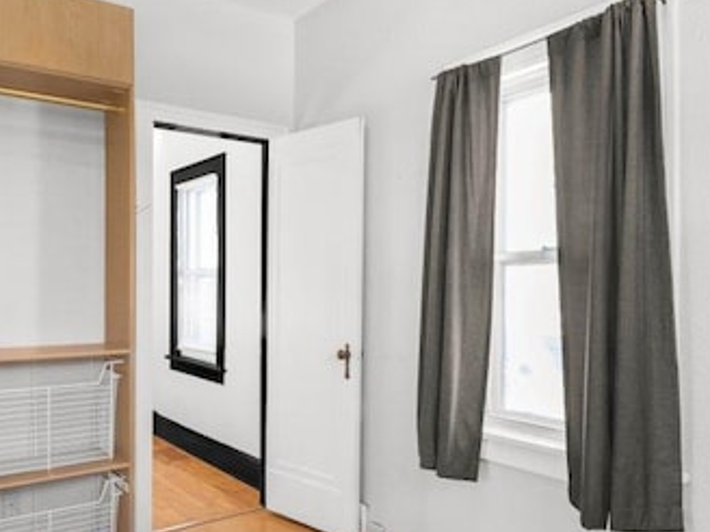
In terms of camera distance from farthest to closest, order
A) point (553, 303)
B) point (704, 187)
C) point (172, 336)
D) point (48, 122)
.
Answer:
point (172, 336) > point (48, 122) > point (553, 303) > point (704, 187)

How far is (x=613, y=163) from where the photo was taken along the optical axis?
2.16 meters

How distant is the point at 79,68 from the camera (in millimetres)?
2798

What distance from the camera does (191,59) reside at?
3596 mm

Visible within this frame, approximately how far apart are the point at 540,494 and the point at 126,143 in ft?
7.43

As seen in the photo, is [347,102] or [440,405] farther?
[347,102]

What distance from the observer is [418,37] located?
315 cm

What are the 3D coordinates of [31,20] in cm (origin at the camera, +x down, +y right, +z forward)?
(-97, -129, 270)

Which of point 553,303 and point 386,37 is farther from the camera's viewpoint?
point 386,37

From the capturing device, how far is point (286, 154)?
3727 mm

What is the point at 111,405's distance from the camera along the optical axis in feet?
10.1

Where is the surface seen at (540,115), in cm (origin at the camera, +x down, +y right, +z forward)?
(-58, 72, 267)

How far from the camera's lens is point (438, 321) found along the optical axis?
109 inches

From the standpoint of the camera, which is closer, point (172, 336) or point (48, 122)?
point (48, 122)

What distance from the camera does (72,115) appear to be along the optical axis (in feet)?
10.4

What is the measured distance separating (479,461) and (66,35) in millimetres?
2412

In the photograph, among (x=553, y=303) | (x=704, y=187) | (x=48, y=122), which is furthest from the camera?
(x=48, y=122)

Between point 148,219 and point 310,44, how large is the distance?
4.50 feet

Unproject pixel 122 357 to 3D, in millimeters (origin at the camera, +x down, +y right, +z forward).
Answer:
(413, -1039, 2972)

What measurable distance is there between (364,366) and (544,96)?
152 centimetres

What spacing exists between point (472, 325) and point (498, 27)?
1.20 metres

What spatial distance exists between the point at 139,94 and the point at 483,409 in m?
2.26

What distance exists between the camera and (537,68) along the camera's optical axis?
2575 mm
